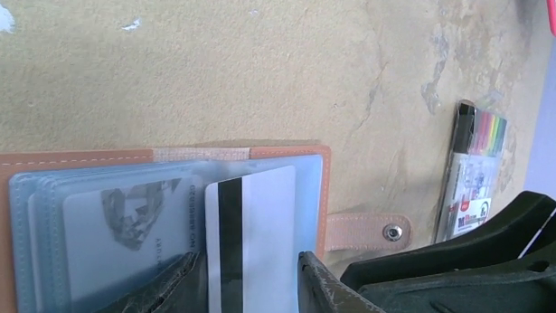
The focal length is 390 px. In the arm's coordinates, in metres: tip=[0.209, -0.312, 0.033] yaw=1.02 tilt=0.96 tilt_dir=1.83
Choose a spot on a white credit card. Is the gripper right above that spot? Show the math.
White credit card: pixel (249, 201)
Going straight down, the gripper lands at: (223, 250)
Offset right in the image ≈ 0.014 m
Offset up in the image ≈ 0.019 m
Image right, in the arm's axes = (cos(yaw), sin(yaw)) = (cos(1.02), sin(1.02)) = (0.523, 0.852)
Image up, in the arm's axes = (-sin(yaw), cos(yaw)) = (-0.852, 0.523)
Move = offset right * image right + offset up * image up = 0.014 * (0.523, 0.852) + 0.019 * (-0.852, 0.523) = (-0.009, 0.022) m
Target = tip + move = (0.209, -0.312) + (-0.009, 0.022) = (0.200, -0.290) m
Length of the move = sqrt((-0.009)^2 + 0.022^2) = 0.024 m
Lined up (within 0.02 m)? 0.024 >= 0.02, so no
